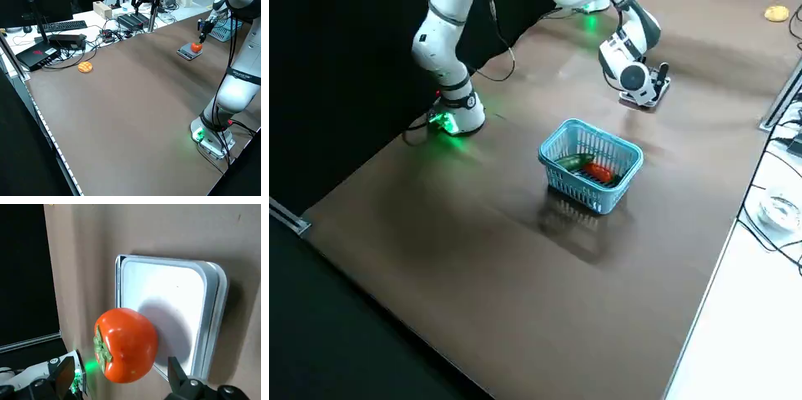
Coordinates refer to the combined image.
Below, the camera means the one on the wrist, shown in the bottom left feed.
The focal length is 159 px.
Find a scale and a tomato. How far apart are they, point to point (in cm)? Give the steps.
Scale: at (171, 298), depth ≈ 17.2 cm
Tomato: at (126, 344), depth ≈ 16.2 cm
Difference across the image ≈ 6.8 cm
Depth difference = 17.2 - 16.2 = 1.0 cm
Distance = √(difference across the image² + depth difference²) = √(6.8² + 1.0²) = 6.9 cm
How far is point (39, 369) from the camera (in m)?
0.755
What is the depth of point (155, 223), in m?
0.221
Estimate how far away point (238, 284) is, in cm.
14.5
